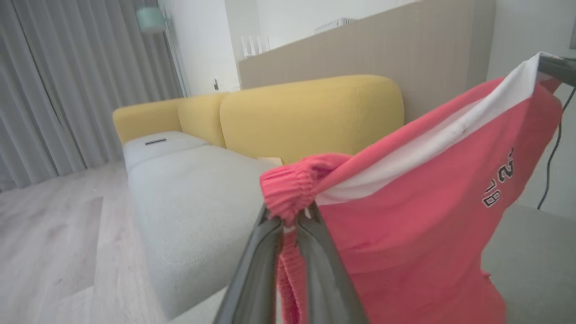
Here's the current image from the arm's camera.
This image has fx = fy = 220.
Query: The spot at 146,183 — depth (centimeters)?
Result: About 94.7 cm
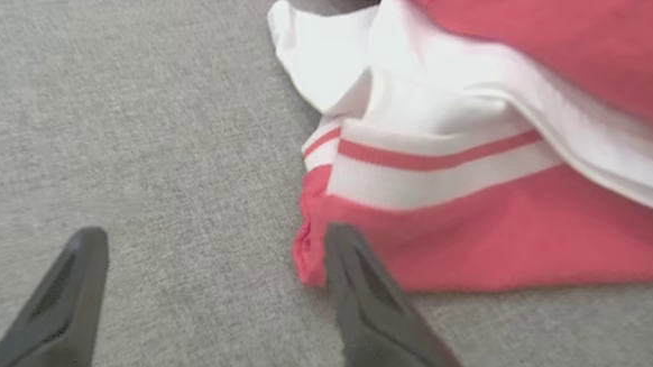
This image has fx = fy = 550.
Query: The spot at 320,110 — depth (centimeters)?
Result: About 16.9 cm
